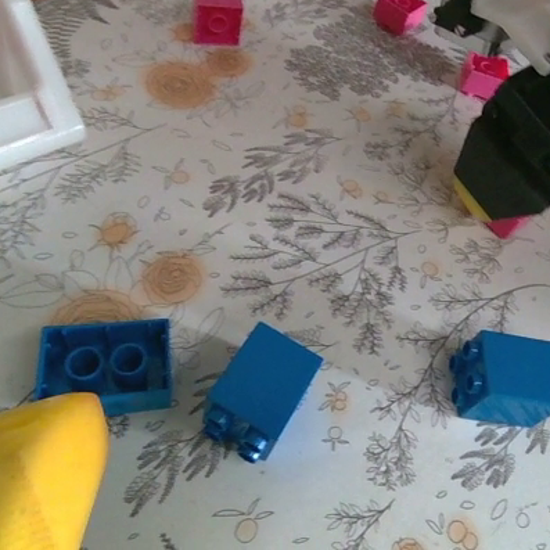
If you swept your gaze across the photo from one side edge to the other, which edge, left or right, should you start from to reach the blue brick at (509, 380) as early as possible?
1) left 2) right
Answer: 2
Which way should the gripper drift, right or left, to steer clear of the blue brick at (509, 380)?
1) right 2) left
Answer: 2
